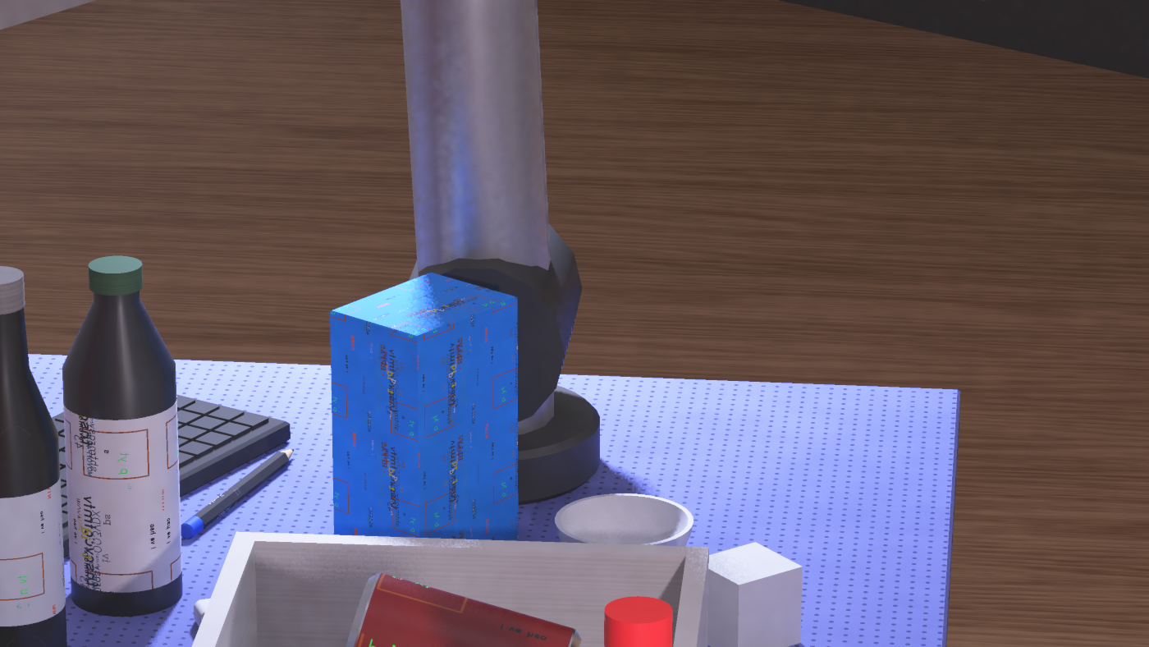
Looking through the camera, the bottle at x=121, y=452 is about 2.47 m away.
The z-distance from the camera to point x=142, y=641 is 2.48 m.
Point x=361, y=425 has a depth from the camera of 2.55 m.
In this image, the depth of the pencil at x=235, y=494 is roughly 2.66 m.
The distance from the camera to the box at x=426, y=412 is 2.52 m.
